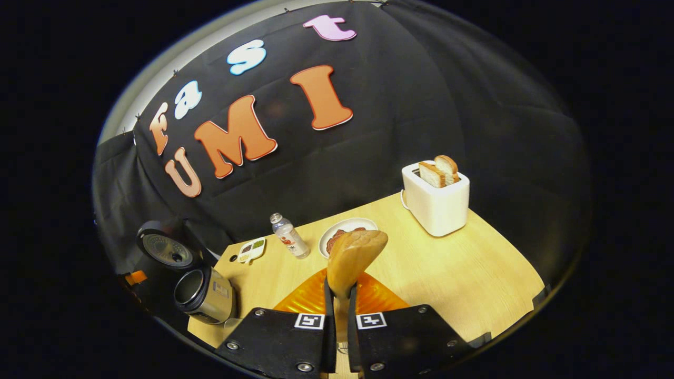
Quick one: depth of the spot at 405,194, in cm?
65.3 cm.
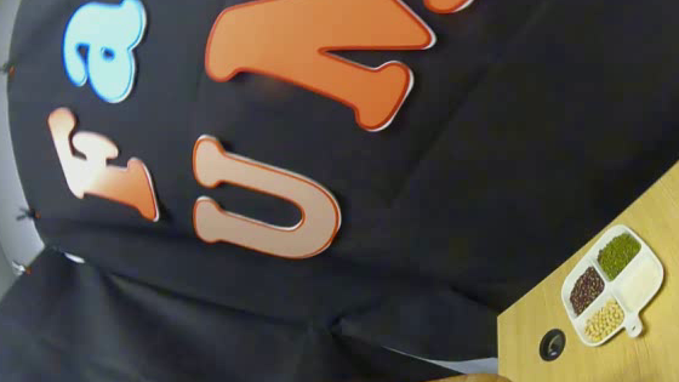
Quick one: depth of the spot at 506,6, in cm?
40.0 cm.
